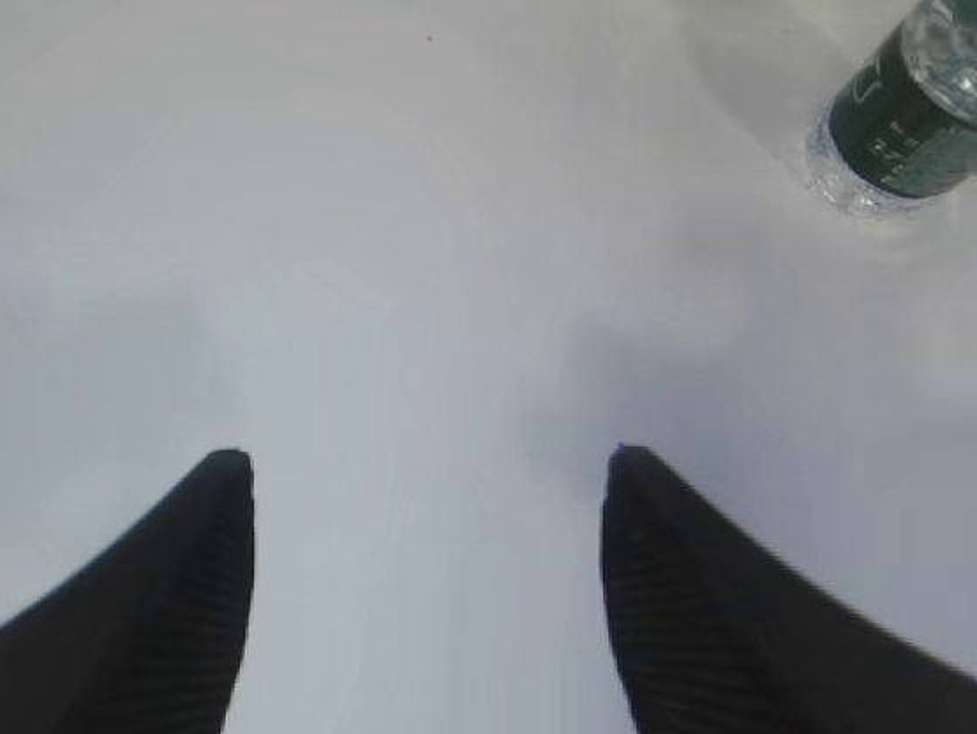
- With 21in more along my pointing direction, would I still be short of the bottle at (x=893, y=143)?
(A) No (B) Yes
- A
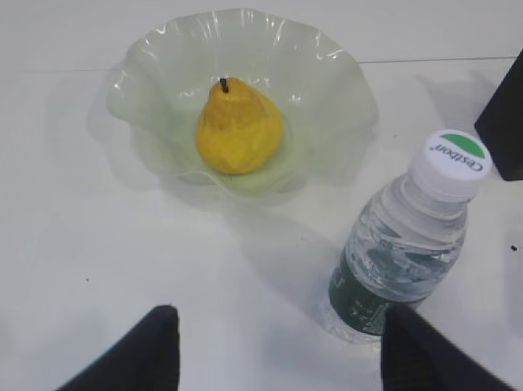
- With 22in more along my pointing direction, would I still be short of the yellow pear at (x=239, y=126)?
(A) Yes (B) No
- B
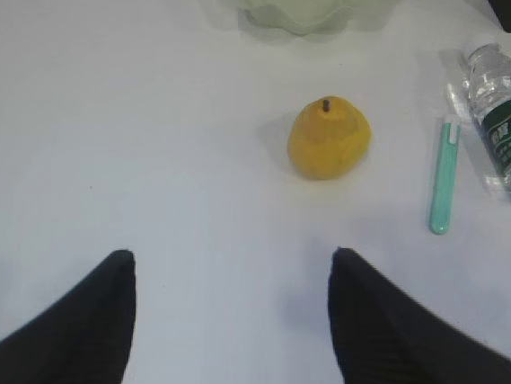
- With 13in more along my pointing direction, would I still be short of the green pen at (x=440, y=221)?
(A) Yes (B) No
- B
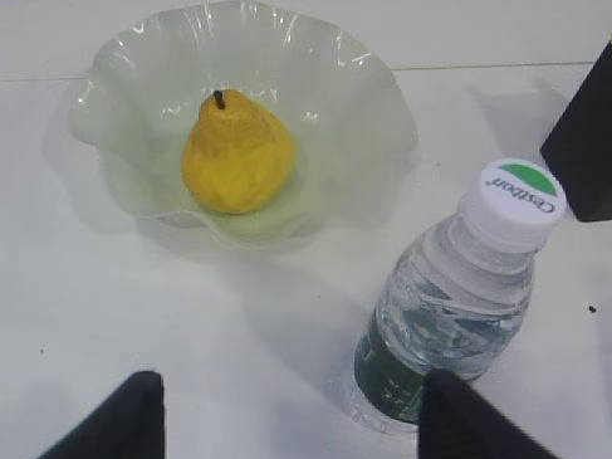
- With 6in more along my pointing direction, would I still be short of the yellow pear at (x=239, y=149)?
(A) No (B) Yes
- B
